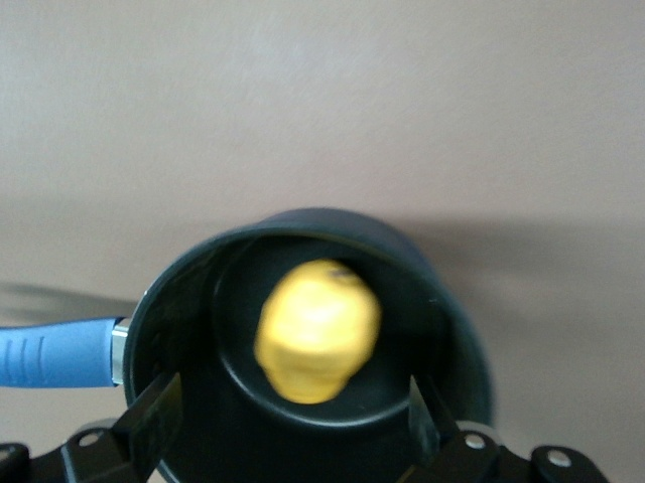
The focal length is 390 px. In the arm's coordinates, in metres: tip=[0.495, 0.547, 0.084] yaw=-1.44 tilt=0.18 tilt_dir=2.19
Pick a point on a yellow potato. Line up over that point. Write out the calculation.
Yellow potato: at (318, 324)
Going straight down, the gripper lands at: (314, 346)
Error right in the image ≈ 0.002 m
Error up in the image ≈ 0.011 m
Image right, in the arm's axes = (cos(yaw), sin(yaw)) = (cos(-1.44), sin(-1.44)) = (0.130, -0.991)
Image up, in the arm's axes = (-sin(yaw), cos(yaw)) = (0.991, 0.130)
Move = error right × image right + error up × image up = 0.002 × (0.130, -0.991) + 0.011 × (0.991, 0.130) = (0.011, -0.001) m
New position = tip + move = (0.495, 0.547) + (0.011, -0.001) = (0.506, 0.546) m
Length of the move = √(0.011² + (-0.001)²) = 0.011 m
Lined up before the move (within 0.02 m)? 0.011 < 0.02, so yes
